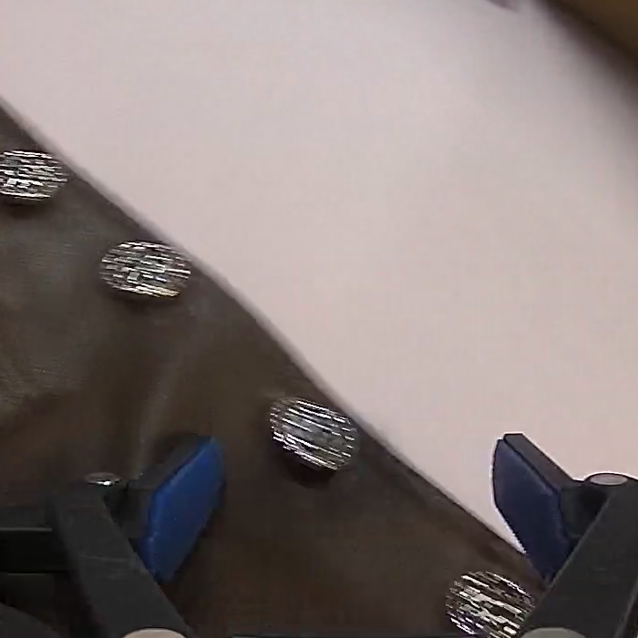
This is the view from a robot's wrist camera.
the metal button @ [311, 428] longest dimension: 0.026 m
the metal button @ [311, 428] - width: 0.017 m
